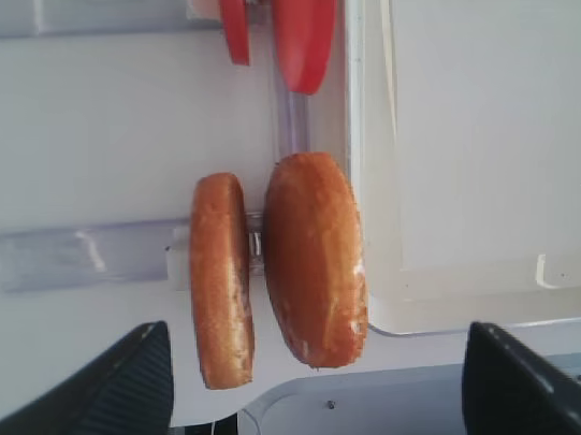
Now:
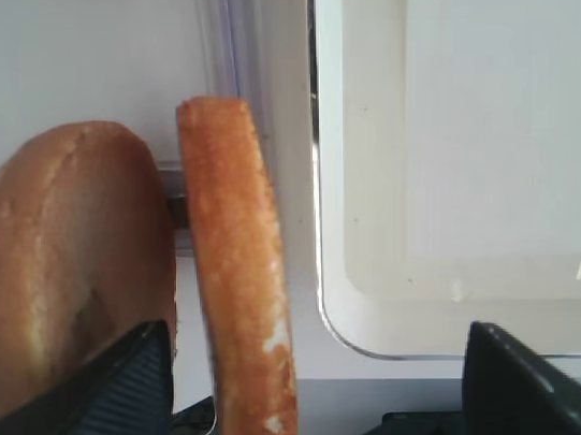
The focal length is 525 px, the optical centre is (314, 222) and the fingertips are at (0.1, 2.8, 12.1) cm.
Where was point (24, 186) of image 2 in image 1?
[215, 196]
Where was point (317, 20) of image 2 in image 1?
[350, 111]
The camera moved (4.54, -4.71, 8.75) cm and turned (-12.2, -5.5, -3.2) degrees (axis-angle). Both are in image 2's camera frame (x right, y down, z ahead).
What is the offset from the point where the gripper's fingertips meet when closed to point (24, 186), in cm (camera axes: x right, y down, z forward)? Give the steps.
In image 1: (215, 196)
Lens distortion: small
Corrected for the turn = (215, 196) rotated by (12.2, 5.5, 3.2) degrees = (269, 78)
Parallax in x = 269 - 24 = 245 px
Pixels from centre = 269 - 314 = -45 px
Depth = (focal length × move right - pixels from centre × move ahead) / parallax = (525 × 4.54 - (-45) × 8.75) / 245 = (2383.5 - (-393.75)) / 245 = 2777.25 / 245 = 11.3 cm
Right of the camera = (x - centre x) × depth / focal length = (24 - 314) × 11.3 / 525 = -6.2 cm
Down from the camera = (y - centre y) × depth / focal length = (186 - 222) × 11.3 / 525 = -0.8 cm
Offset = (right, down, depth) - fingertips = (-6.2, -0.8, 11.3) - (0.1, 2.8, 12.1) = (-6.3, -3.6, -0.8) cm
Between the fingers? no
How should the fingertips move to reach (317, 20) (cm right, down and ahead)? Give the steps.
In image 1: (350, 111)
Lens distortion: small
Corrected for the turn = (350, 111) rotated by (12.2, 5.5, 3.2) degrees = (416, -12)
Parallax in x = 416 - 317 = 99 px
Pixels from centre = 416 - 314 = 102 px
Depth = (focal length × move right - pixels from centre × move ahead) / parallax = (525 × 4.54 - 102 × 8.75) / 99 = (2383.5 - 892.5) / 99 = 1491 / 99 = 15.1 cm
Right of the camera = (x - centre x) × depth / focal length = (317 - 314) × 15.1 / 525 = 0.1 cm
Down from the camera = (y - centre y) × depth / focal length = (20 - 222) × 15.1 / 525 = -5.8 cm
Offset = (right, down, depth) - fingertips = (0.1, -5.8, 15.1) - (0.1, 2.8, 12.1) = (0.0, -8.6, 3.0) cm
Between the fingers? no
